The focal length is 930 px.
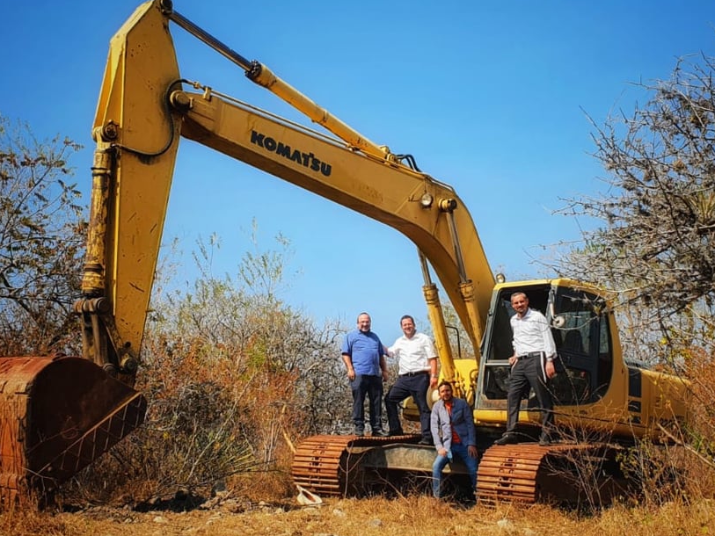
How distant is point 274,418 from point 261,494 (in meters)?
2.88

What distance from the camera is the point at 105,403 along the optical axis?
6.95 m

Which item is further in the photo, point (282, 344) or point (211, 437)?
point (282, 344)

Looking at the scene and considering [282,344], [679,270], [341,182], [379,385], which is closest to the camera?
[679,270]

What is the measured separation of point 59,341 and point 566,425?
5.42 metres

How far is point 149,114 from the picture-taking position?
25.0ft

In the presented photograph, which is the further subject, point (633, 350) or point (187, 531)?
point (633, 350)

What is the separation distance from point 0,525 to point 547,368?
505 centimetres

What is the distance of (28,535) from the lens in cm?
642

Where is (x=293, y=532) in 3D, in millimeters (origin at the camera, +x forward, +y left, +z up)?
(7486, 515, -2132)

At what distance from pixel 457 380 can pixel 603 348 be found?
164 cm

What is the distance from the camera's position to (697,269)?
6.63 meters

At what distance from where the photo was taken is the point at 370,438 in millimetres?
9999

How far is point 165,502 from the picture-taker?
28.4 ft

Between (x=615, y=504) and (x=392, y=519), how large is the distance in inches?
78.0

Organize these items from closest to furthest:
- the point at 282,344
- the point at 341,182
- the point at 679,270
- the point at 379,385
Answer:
the point at 679,270 → the point at 341,182 → the point at 379,385 → the point at 282,344

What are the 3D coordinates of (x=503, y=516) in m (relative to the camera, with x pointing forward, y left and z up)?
(8.28, -1.31, -2.22)

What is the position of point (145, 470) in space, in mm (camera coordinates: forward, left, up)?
(9448, 2139, -2048)

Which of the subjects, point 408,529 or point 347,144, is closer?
point 408,529

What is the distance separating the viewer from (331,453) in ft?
32.1

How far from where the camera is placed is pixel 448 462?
9438 millimetres

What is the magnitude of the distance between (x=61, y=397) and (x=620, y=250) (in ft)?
14.1

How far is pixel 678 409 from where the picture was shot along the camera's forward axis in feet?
36.8
